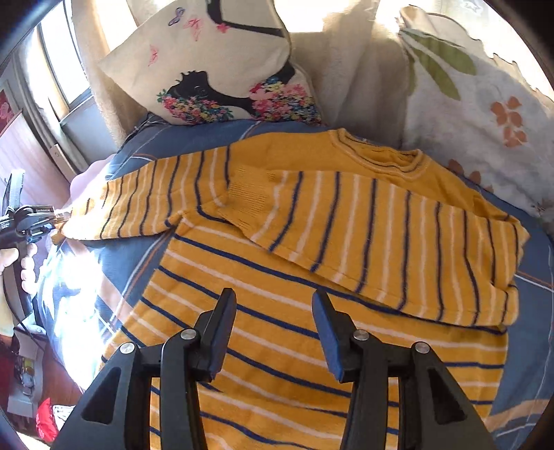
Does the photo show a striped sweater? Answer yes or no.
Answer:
yes
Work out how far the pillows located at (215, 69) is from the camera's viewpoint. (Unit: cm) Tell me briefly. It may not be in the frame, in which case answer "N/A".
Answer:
21.2 cm or so.
